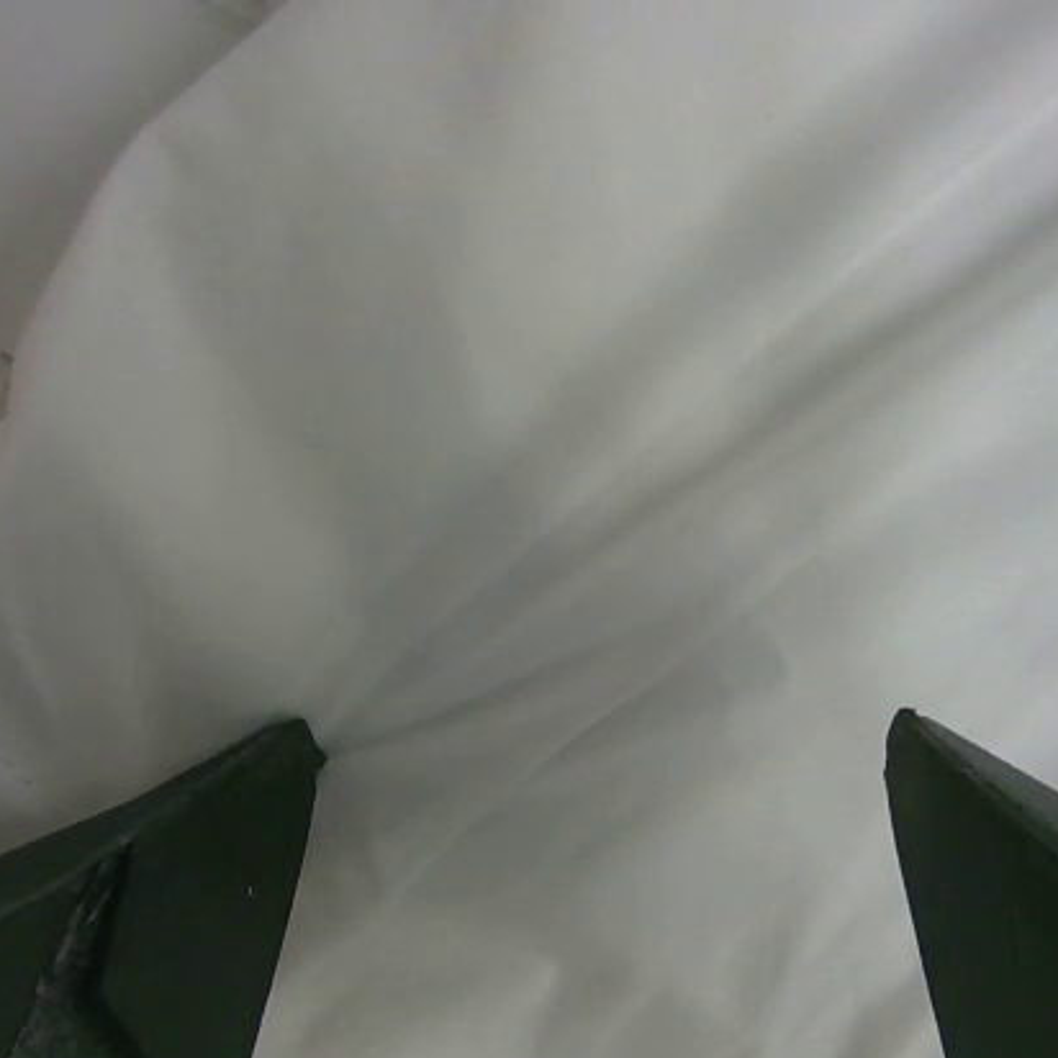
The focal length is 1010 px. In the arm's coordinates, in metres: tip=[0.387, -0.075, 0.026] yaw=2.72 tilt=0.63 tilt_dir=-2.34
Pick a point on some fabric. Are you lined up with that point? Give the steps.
Fabric: at (586, 404)
Spot straight below the gripper: (575, 713)
Gap right in the image ≈ 0.002 m
Gap up in the image ≈ 0.048 m
Image right, in the arm's axes = (cos(yaw), sin(yaw)) = (cos(2.72), sin(2.72)) = (-0.912, 0.409)
Image up, in the arm's axes = (-sin(yaw), cos(yaw)) = (-0.409, -0.912)
Move = gap right × image right + gap up × image up = 0.002 × (-0.912, 0.409) + 0.048 × (-0.409, -0.912) = (-0.021, -0.043) m
Target = tip + move = (0.387, -0.075) + (-0.021, -0.043) = (0.366, -0.118) m
Length of the move = √((-0.021)² + (-0.043)²) = 0.048 m
Lined up (within 0.02 m)? 0.048 ≥ 0.02, so no
